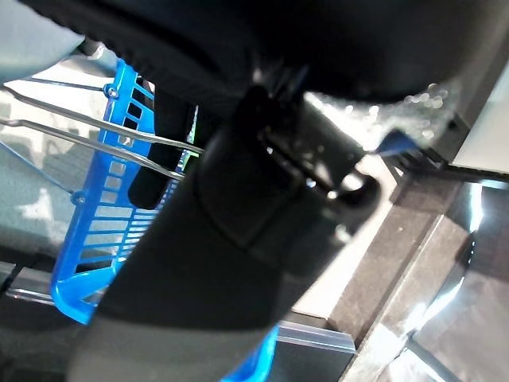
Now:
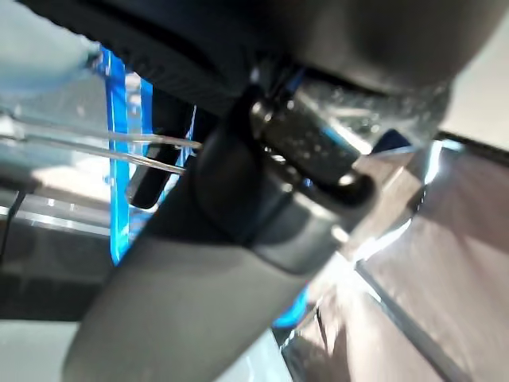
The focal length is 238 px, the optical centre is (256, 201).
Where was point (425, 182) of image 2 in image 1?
[471, 231]
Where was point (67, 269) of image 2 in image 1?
[56, 359]
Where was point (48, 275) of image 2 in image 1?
[34, 367]
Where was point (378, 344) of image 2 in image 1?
out of view
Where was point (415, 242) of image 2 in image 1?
[475, 303]
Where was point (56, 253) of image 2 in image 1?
[45, 339]
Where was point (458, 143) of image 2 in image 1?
[504, 182]
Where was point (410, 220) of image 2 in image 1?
[463, 276]
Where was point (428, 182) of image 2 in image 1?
[474, 231]
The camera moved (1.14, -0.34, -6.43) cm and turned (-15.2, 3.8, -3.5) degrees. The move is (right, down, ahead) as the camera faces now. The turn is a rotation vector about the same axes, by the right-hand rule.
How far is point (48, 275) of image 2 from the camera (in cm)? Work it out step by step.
In image 1: (34, 367)
Lens distortion: too large to triangulate
Estimated depth ≈ 48.7 cm
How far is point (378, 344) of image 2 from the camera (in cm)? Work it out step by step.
In image 1: out of view, so can't triangulate
Estimated depth ≈ 78.2 cm
